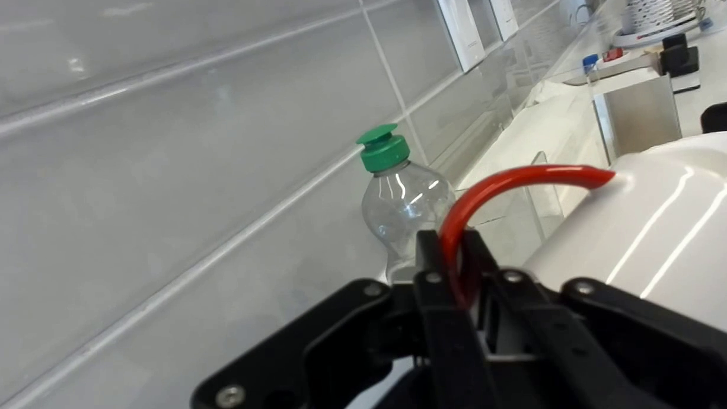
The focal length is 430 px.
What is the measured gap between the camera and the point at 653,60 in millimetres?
574

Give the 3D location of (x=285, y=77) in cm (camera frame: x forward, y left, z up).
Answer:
(32.7, 5.8, 9.5)

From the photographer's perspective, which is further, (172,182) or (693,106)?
(693,106)

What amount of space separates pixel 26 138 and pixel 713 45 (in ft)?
3.557

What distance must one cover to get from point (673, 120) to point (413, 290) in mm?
549

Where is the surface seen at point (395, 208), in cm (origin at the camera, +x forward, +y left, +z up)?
(26.7, -2.0, -0.3)

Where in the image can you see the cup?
(654, 236)

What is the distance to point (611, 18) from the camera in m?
1.159

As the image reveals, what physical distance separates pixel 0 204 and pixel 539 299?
23.2cm

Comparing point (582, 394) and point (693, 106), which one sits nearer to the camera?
point (582, 394)

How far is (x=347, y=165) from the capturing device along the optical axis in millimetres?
368

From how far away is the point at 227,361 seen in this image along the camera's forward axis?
0.906 feet

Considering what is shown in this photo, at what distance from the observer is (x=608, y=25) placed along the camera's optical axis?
112.8 centimetres

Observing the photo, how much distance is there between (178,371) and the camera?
0.833ft

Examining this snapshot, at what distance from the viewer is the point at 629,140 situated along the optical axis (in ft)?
1.800

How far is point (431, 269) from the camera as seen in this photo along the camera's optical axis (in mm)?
134

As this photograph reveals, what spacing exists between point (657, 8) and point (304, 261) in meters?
1.110

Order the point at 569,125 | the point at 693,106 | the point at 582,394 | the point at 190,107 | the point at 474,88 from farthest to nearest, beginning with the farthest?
the point at 693,106 > the point at 474,88 > the point at 569,125 > the point at 190,107 > the point at 582,394
